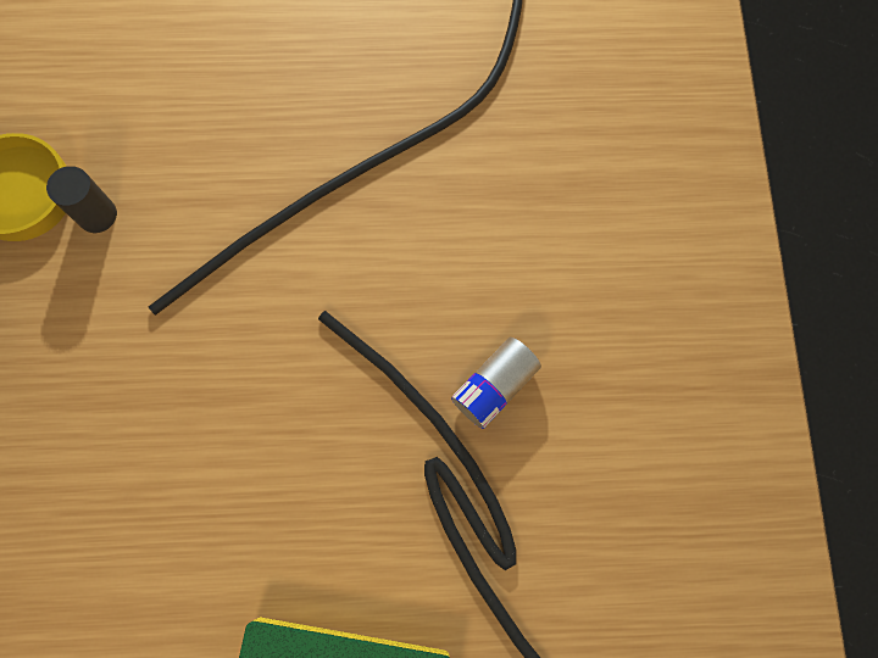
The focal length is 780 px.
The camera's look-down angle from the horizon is 75 degrees.
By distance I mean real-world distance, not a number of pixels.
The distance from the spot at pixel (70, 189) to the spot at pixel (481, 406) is 26.5 centimeters.
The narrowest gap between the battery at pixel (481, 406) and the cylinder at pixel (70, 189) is 23.7 centimeters.
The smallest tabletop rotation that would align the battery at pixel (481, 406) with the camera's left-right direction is 46 degrees.
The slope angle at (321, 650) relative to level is 0 degrees.
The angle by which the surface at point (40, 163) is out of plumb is 90 degrees.
